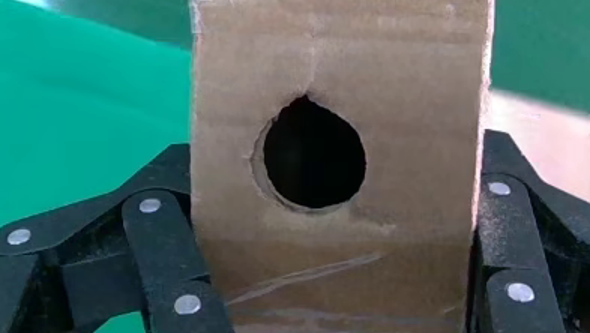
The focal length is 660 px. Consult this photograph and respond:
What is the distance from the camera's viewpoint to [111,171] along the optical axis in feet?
1.881

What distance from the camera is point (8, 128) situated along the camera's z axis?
57.4 cm

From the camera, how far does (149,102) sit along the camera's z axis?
0.581 meters

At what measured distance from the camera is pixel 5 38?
1.917 feet

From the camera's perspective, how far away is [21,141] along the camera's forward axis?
573 millimetres

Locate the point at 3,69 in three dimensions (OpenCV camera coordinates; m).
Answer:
(-0.259, -0.087, 0.583)

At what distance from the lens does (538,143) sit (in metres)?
0.590

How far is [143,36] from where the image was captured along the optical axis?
59.2 cm

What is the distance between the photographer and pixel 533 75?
600mm

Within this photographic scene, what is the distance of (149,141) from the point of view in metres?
0.578
